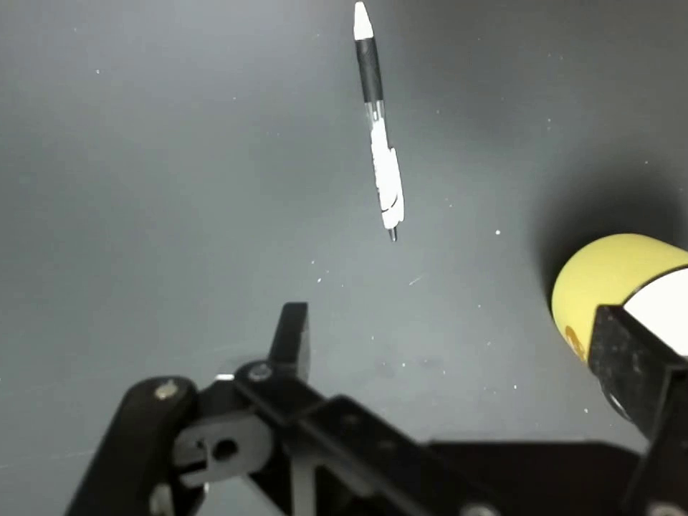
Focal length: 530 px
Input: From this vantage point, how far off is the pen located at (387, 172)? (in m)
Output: ~0.327 m
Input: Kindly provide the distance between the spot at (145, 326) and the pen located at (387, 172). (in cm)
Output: ~19.5 cm
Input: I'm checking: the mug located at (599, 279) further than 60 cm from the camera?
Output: Nope
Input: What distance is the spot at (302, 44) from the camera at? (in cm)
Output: ~30.9 cm
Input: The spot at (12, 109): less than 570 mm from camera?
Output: Yep
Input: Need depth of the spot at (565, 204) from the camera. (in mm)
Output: ~335 mm
